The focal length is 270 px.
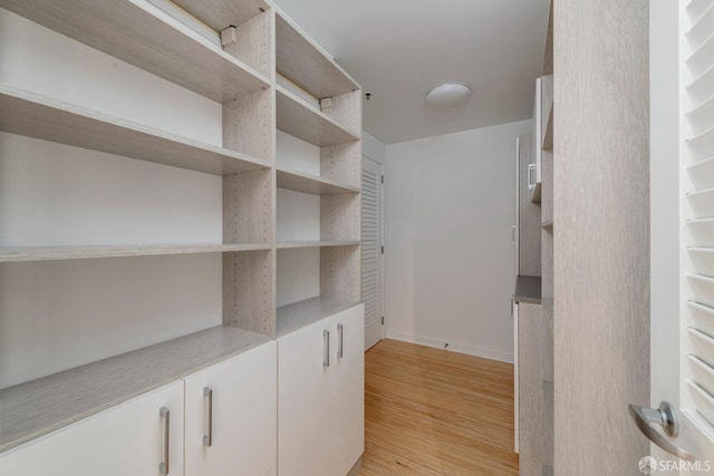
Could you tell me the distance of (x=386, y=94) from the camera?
2264 millimetres

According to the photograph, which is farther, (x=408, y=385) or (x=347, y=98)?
(x=408, y=385)

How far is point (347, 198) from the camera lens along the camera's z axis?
177 centimetres

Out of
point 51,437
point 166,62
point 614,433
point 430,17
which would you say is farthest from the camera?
point 430,17

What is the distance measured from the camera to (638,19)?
28.2 inches

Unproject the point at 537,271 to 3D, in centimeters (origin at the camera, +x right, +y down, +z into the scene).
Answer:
(147, 27, 224)

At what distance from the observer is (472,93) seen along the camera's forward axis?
2.24m

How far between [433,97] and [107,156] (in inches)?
84.6

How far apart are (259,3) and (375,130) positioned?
2093mm

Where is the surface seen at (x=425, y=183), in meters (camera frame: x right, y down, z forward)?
(0.82, -0.65, 3.28)

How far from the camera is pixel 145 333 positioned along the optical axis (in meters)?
1.01

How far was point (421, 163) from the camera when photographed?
130 inches

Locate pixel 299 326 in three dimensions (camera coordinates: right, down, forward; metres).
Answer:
(-0.26, 0.40, 1.25)

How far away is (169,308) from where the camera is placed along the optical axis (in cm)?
108

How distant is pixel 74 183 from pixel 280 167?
0.66 meters

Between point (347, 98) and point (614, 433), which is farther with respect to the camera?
point (347, 98)

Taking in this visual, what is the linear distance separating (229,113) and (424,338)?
9.92 ft

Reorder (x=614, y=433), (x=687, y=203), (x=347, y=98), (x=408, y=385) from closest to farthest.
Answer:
(x=687, y=203) → (x=614, y=433) → (x=347, y=98) → (x=408, y=385)

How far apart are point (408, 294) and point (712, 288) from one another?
300 centimetres

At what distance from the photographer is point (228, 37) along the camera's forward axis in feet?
3.94

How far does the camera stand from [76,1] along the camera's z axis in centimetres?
72

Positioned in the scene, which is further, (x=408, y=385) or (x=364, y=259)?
(x=364, y=259)

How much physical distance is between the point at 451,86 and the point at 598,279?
1873 millimetres
